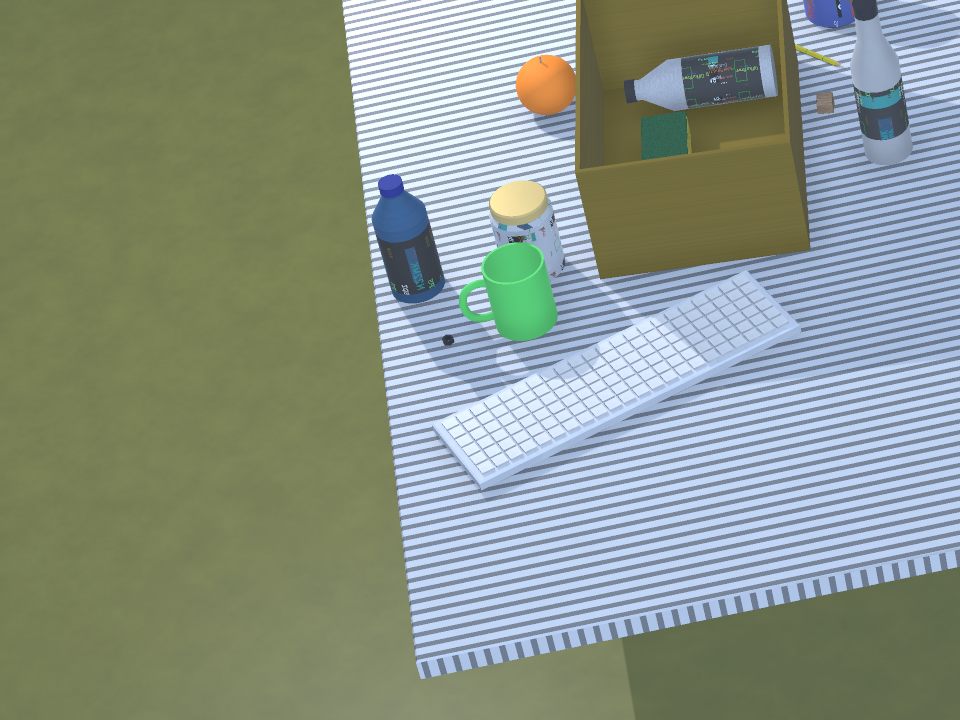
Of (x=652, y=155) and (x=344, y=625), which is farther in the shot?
(x=344, y=625)

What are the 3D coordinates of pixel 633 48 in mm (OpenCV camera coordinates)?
(197, -401, 4987)

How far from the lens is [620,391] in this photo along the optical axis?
456.9 cm

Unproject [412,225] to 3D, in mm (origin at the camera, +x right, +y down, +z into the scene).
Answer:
(-82, -164, 4718)

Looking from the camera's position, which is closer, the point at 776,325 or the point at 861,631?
the point at 776,325

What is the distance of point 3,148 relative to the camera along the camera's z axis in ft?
21.05

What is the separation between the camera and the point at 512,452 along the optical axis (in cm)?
452.7

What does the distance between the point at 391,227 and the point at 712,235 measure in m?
0.39

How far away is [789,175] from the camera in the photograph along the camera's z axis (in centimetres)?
464.2

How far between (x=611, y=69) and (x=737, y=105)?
0.578 feet

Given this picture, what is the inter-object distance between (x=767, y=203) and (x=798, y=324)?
16.6cm

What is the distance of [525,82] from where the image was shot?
196.17 inches

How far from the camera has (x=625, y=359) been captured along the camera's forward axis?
4.61 meters

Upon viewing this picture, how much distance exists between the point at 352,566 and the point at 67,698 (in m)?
0.44

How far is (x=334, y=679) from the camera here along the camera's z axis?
5.34 meters

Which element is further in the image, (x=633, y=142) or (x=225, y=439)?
(x=225, y=439)

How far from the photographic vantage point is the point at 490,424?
4.57m
